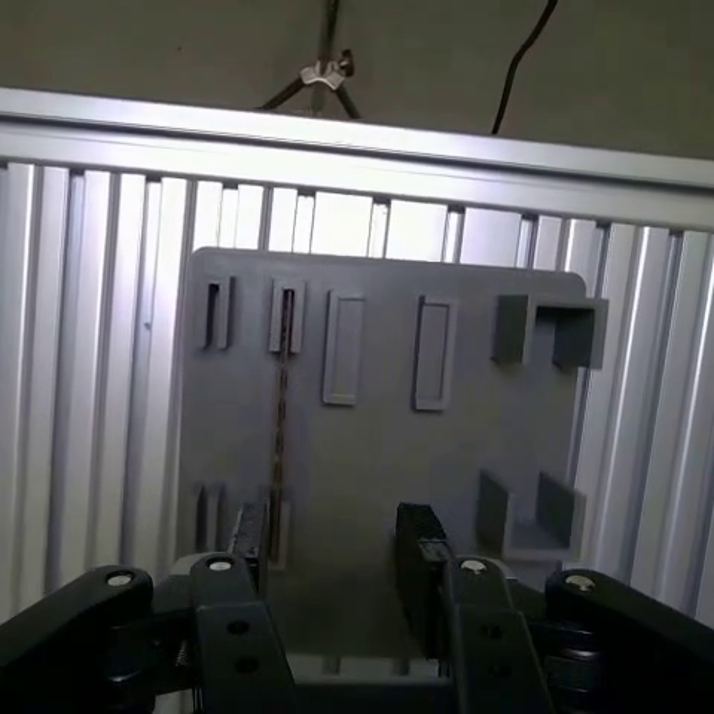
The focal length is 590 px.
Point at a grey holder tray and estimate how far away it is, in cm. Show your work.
Location: (426, 365)
Opposite edges: (371, 655), (398, 262)
Size in the image = √((398 − 371)² + (655 − 262)²) = 394 px
True size ≈ 21.4 cm
Depth = focal length × true size ÷ size in the image = 590 × 21.4 ÷ 394 = 32.0 cm
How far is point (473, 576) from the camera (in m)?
0.108
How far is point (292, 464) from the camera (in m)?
0.309
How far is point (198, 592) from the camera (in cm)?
10.1
